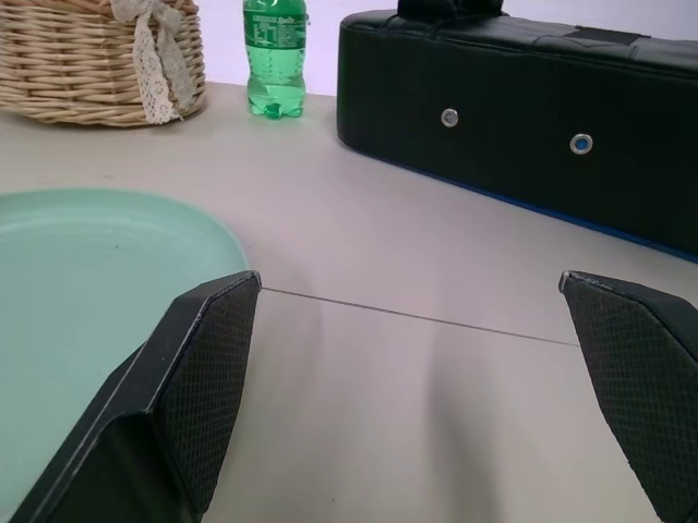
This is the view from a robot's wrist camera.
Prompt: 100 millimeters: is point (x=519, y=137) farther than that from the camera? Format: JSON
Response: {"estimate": true}

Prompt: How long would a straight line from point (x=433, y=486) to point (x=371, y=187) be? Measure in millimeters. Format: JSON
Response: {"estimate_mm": 243}

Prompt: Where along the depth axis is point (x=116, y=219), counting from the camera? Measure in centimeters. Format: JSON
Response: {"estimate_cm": 24}

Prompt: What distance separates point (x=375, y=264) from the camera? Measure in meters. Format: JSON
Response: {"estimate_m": 0.25}

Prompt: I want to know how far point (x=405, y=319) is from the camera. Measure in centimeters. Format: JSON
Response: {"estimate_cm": 22}

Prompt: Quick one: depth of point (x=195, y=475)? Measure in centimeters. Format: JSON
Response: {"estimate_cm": 7}

